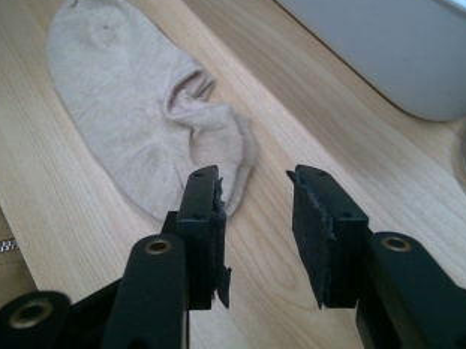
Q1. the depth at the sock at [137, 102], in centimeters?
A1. Approximately 20.9 centimeters.

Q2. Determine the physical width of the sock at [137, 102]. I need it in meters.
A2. Approximately 0.087 meters.

